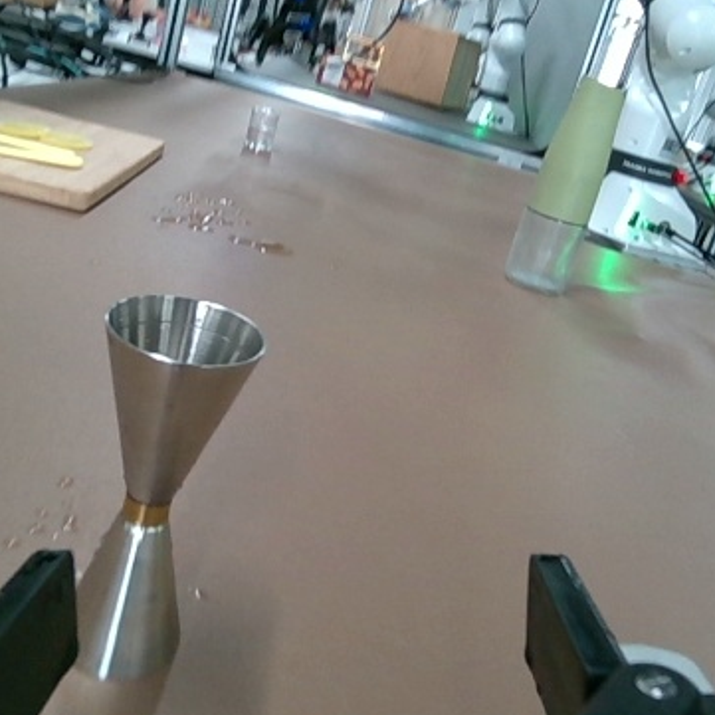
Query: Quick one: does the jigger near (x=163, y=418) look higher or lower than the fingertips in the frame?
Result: higher
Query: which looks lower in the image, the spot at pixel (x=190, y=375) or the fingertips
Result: the fingertips
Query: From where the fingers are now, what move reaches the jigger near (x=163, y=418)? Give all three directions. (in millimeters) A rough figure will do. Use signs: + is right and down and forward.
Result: (-43, -18, 55)
